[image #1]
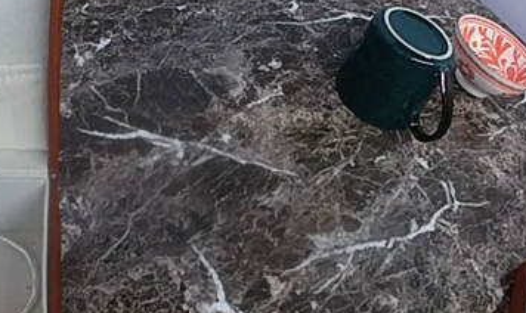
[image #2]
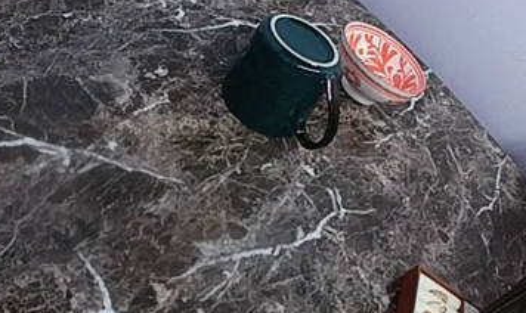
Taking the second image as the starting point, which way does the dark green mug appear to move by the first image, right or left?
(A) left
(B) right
B
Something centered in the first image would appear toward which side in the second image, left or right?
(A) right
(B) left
B
